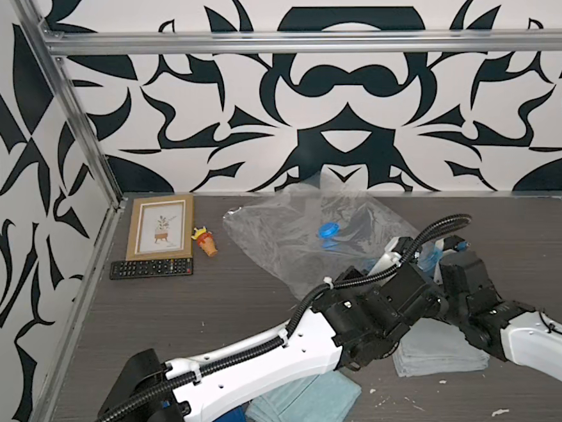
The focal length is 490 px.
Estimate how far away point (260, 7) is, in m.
0.909
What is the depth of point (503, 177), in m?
1.240
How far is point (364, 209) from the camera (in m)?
1.019
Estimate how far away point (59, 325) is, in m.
1.029
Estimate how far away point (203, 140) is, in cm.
114.3
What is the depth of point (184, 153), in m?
1.167
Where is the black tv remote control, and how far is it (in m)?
(118, 269), 1.051 m
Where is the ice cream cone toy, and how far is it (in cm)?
(201, 235), 110.3 cm
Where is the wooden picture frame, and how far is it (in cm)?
(161, 227), 114.5 cm
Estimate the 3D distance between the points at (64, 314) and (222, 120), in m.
0.552
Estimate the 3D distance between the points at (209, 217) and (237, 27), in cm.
44.6
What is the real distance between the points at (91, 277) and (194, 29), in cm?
60.1
